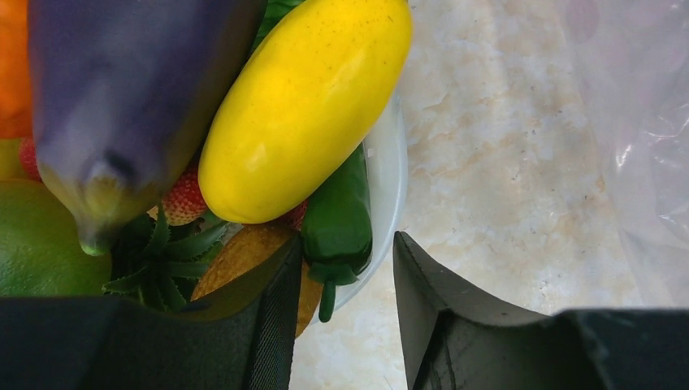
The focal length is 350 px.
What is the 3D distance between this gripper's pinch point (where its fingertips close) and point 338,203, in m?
0.02

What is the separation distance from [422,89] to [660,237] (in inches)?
9.61

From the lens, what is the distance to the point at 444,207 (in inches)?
12.55

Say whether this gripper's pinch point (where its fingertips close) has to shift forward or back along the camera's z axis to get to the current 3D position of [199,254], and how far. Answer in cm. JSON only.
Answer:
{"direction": "forward", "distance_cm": 3.3}

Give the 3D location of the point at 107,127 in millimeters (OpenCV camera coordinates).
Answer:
(-77, -21, 110)

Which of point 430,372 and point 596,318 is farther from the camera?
point 430,372

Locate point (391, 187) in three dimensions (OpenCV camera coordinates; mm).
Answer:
(20, -4, 176)

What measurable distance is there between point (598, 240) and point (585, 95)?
0.13m

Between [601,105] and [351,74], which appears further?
[601,105]

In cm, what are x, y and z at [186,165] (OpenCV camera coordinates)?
(-6.6, -1.2, 14.2)

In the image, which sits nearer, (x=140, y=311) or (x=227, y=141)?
(x=140, y=311)

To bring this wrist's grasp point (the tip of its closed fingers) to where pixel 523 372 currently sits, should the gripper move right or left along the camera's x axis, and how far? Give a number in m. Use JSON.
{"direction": "right", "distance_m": 0.022}

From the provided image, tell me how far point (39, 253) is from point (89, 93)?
0.223 feet

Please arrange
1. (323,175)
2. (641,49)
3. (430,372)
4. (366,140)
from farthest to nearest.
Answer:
1. (641,49)
2. (366,140)
3. (323,175)
4. (430,372)

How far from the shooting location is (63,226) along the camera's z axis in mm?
139

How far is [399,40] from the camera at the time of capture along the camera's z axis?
129 millimetres

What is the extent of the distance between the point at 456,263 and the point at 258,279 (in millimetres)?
258

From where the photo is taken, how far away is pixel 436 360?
0.07m

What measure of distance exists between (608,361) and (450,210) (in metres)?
0.29

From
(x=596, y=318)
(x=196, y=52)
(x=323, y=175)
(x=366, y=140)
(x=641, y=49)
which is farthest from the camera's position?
(x=641, y=49)

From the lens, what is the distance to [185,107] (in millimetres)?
123

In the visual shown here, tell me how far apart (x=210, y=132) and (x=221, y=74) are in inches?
0.91

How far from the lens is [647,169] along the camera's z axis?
0.30m

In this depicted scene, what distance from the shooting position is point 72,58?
0.345ft

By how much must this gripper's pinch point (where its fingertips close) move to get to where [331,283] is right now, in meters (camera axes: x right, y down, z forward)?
(-0.008, 0.017, -0.005)

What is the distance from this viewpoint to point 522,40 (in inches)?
12.15

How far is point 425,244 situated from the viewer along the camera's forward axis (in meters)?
0.32
